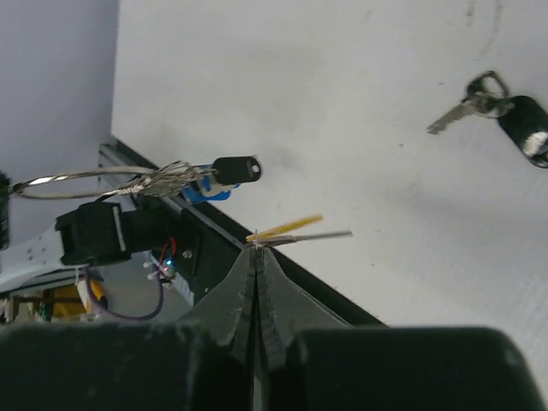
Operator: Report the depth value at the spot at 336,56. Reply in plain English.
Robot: Its depth is about 12.5 in.
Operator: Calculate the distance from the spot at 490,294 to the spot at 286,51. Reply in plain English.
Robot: Estimated: 10.6 in.
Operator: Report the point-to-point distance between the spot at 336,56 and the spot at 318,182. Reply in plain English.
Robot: Around 4.3 in.
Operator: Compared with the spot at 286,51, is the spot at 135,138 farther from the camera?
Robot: Yes
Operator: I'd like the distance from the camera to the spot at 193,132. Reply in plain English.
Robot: Depth: 19.2 in.
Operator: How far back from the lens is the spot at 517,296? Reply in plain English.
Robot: The depth is 9.3 in.
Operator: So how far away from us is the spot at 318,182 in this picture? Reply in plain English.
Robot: Roughly 13.5 in.
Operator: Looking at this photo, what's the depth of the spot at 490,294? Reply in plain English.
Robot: It's 9.7 in away.
